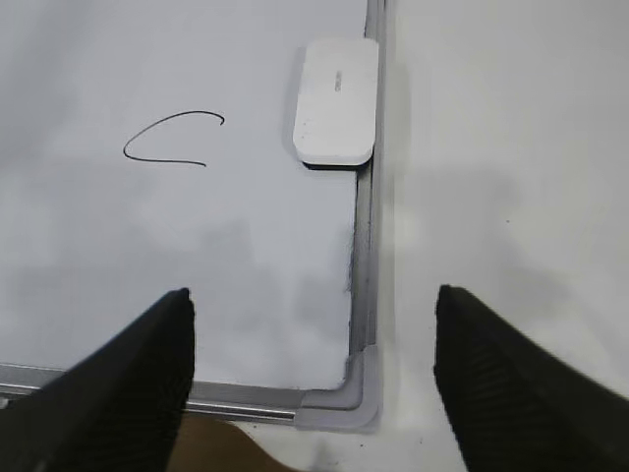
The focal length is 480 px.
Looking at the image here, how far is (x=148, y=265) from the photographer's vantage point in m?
0.34

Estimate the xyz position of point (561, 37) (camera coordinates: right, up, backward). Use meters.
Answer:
(0.228, 0.167, -0.452)

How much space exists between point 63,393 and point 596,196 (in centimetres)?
37.9

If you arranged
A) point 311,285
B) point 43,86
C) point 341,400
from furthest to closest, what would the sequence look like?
point 43,86 > point 311,285 > point 341,400

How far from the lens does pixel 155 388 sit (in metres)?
0.09

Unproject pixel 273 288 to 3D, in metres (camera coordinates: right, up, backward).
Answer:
(-0.029, -0.047, -0.321)

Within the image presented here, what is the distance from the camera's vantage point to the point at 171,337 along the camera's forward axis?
0.10m

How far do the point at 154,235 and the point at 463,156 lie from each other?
9.60 inches

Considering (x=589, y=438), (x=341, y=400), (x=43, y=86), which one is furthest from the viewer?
(x=43, y=86)

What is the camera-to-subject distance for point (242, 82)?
429 millimetres

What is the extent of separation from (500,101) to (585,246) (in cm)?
14.4

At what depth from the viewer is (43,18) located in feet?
1.60

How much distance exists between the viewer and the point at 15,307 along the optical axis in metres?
0.32

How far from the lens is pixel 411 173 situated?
37.8cm

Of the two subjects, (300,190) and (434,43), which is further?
(434,43)

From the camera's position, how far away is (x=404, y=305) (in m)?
0.32

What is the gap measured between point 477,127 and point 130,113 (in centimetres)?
29.2

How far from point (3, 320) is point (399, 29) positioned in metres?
0.41

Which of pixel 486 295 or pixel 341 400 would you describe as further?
pixel 486 295

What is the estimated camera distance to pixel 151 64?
1.461 ft

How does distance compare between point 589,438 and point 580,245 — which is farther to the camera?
point 580,245

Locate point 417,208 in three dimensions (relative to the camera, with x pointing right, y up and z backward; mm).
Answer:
(75, 7, -361)

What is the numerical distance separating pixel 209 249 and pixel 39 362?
12.3 centimetres
